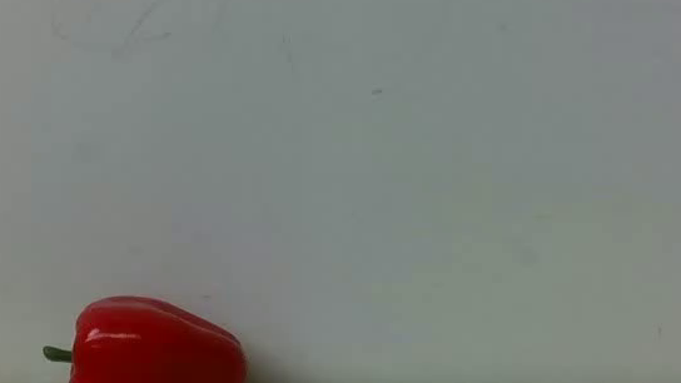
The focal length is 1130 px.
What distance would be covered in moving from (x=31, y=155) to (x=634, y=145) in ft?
1.024

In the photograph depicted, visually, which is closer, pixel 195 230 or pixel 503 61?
pixel 503 61

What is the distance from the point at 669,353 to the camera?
613 millimetres

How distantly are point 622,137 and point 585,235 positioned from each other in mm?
57

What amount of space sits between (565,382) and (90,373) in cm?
25.6

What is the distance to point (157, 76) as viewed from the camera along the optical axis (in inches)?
22.85

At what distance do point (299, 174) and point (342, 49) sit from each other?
0.071 m

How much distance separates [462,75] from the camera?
56.5cm

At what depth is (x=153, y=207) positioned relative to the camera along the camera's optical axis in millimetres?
607

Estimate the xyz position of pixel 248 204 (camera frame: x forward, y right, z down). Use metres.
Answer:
(0.602, -0.049, 0.007)

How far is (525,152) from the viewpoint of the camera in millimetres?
577

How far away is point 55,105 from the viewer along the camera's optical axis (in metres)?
0.591

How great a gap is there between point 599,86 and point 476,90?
6.1 cm

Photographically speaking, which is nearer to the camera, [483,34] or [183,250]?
[483,34]

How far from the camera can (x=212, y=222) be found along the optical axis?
607 mm

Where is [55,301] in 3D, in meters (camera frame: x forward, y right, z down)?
(0.634, -0.157, 0.061)

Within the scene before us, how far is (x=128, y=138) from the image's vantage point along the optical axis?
594mm

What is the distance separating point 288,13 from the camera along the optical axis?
56.1 cm

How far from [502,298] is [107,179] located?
220 millimetres

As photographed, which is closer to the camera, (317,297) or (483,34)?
(483,34)

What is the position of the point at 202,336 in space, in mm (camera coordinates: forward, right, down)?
(573, -69, 73)
